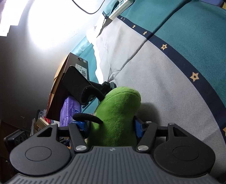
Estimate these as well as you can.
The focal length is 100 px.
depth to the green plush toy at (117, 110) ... 11.6 centimeters
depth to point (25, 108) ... 115.8 centimeters
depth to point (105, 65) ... 34.3 centimeters
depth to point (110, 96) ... 12.9 centimeters
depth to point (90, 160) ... 4.6 centimeters
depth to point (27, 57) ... 64.3 centimeters
